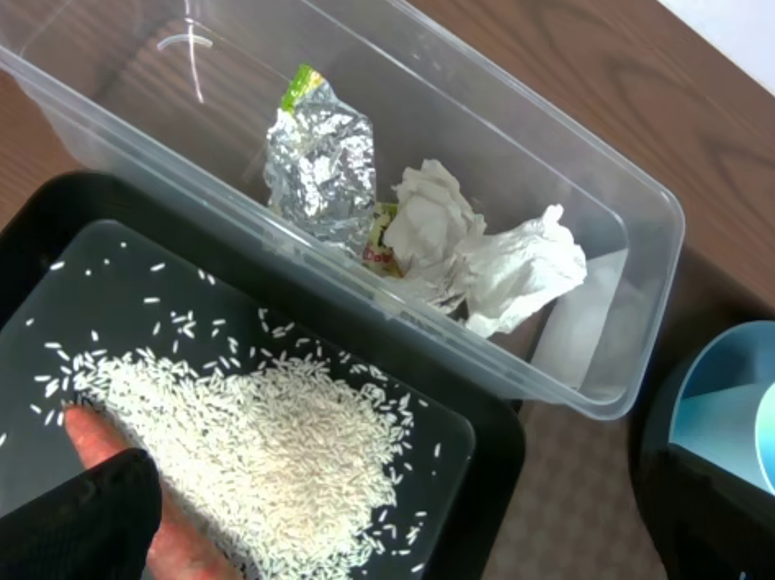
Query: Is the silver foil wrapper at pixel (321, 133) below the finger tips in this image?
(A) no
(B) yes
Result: A
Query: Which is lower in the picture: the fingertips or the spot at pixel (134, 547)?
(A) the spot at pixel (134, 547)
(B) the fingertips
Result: A
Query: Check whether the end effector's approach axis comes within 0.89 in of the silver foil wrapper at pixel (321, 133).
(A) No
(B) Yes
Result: A
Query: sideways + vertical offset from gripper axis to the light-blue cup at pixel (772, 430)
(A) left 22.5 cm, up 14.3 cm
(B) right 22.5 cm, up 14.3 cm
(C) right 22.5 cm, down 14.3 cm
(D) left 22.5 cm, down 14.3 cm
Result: C
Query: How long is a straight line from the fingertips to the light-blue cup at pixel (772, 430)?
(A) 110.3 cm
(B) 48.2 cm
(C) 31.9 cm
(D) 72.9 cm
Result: C
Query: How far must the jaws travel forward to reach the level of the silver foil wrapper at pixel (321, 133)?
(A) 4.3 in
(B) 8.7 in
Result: B
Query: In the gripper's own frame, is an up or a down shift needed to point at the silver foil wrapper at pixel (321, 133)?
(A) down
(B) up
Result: B
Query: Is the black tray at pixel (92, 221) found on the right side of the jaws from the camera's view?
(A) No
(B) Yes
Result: A
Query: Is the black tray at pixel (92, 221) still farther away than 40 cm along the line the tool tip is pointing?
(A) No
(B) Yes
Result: A
